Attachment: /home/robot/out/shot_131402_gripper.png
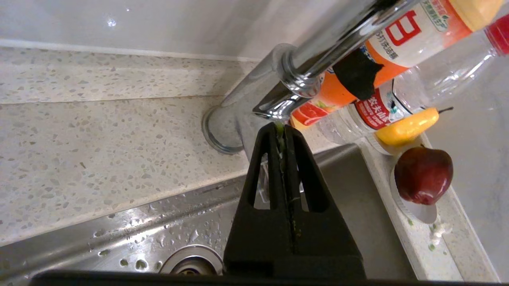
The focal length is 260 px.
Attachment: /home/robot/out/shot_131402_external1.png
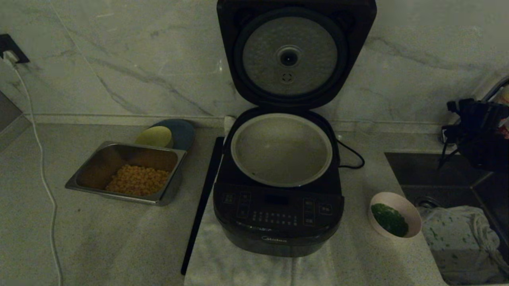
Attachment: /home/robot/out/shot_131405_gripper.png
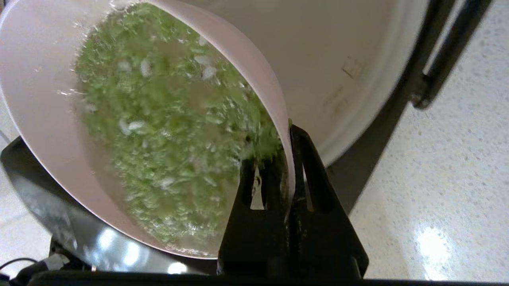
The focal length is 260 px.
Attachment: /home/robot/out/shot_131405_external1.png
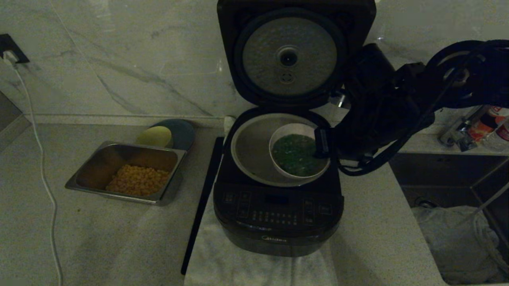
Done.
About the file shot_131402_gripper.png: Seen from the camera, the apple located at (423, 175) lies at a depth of 0.36 metres.
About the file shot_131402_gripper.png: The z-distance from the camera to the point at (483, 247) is 0.41 metres.
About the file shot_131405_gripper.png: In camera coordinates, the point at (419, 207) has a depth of 0.29 metres.
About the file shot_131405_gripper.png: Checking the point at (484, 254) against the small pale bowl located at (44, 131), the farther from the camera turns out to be the point at (484, 254).
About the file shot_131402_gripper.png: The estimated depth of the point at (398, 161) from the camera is 0.40 metres.
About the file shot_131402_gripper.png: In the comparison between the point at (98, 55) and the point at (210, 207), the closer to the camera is the point at (98, 55).
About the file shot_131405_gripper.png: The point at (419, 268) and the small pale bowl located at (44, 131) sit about 0.40 metres from each other.
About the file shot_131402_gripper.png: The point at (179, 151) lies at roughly 0.22 metres from the camera.
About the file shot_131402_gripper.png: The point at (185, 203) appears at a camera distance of 0.41 metres.
